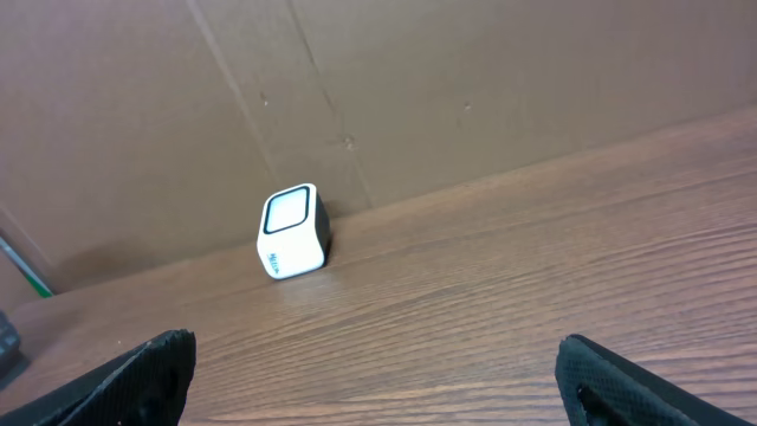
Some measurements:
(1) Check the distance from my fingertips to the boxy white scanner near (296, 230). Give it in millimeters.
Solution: From the fingertips, the distance to the boxy white scanner near (296, 230) comes to 445 mm.
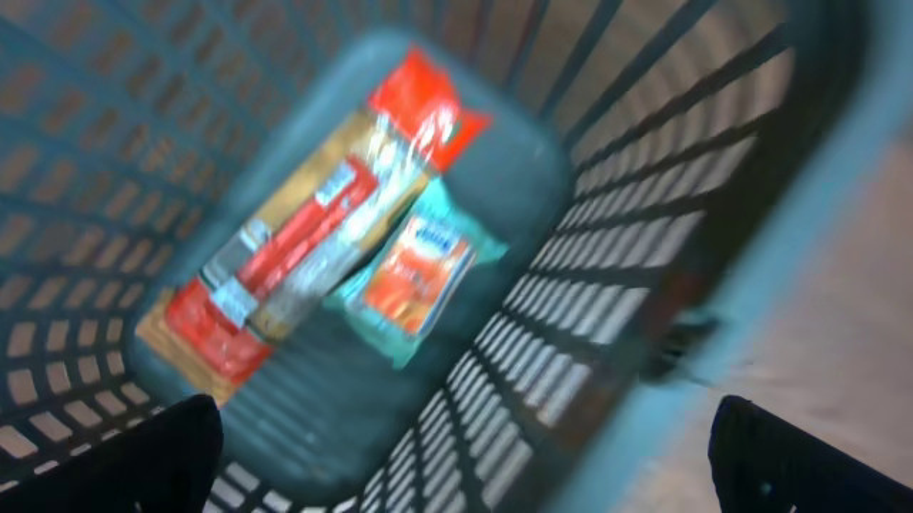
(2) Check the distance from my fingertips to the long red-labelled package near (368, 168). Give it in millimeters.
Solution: From the fingertips, the distance to the long red-labelled package near (368, 168) comes to 283 mm.
